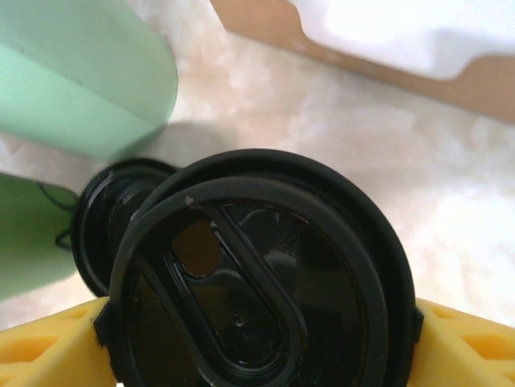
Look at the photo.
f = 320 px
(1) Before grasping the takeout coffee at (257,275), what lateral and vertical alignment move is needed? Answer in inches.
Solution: left by 0.0 inches and up by 0.8 inches
